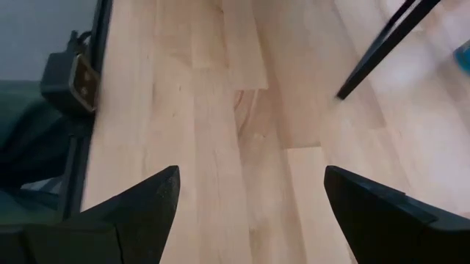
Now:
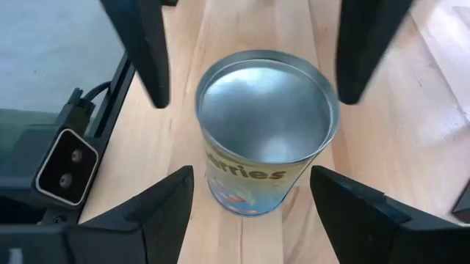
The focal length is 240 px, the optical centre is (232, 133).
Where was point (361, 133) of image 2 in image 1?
[284, 54]
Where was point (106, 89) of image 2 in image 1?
[89, 36]
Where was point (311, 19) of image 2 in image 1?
out of view
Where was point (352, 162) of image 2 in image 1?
[278, 73]
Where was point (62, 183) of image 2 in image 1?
[83, 93]
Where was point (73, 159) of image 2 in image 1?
[85, 78]
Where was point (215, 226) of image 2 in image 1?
[191, 117]
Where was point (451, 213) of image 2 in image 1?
[336, 96]
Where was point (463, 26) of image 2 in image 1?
out of view
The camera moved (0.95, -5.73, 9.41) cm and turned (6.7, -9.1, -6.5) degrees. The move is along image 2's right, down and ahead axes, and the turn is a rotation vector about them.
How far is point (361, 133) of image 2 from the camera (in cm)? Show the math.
Same point in image 1: (284, 54)
Lens distortion: small
Corrected for the turn = (284, 54) rotated by (-6.7, 9.1, 6.5) degrees = (331, 90)
Shift in y = 90 − 133 = -43 px
Pixels from centre = 90 − 133 = -43 px
Depth = (focal length × move down − pixels from centre × move ahead) / shift = (240 × (-5.73) − (-43) × 9.41) / (-43) = (-1375.2 − (-404.63)) / (-43) = -970.57 / (-43) = 22.6 cm
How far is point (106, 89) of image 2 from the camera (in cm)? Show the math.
Same point in image 1: (89, 36)
Lens distortion: small
Corrected for the turn = (89, 36) rotated by (-6.7, 9.1, 6.5) degrees = (150, 61)
Shift in x = 150 − 106 = 44 px
Pixels from centre = 150 − 232 = -82 px
Depth = (focal length × move right − pixels from centre × move ahead) / shift = (240 × 0.95 − (-82) × 9.41) / 44 = (228 − (-771.62)) / 44 = 999.62 / 44 = 22.7 cm
